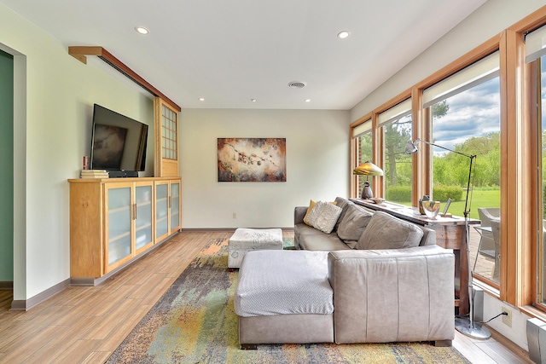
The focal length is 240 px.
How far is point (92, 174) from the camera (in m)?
2.748
